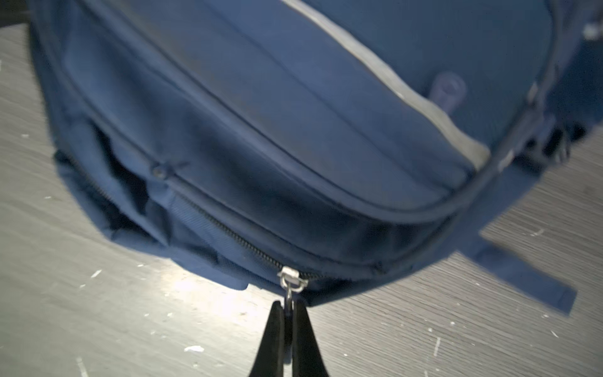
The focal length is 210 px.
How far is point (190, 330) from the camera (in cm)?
19.8
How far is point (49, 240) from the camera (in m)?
0.200
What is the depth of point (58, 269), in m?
0.200
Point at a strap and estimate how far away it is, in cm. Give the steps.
Position in the image: (497, 259)
Endpoints: (512, 285), (526, 262)
Apparent size = √((526 - 512)² + (285 - 262)²) = 27 px
True size ≈ 2.3 cm
Depth = focal length × true size / apparent size = 210 × 2.3 / 27 = 17.9 cm
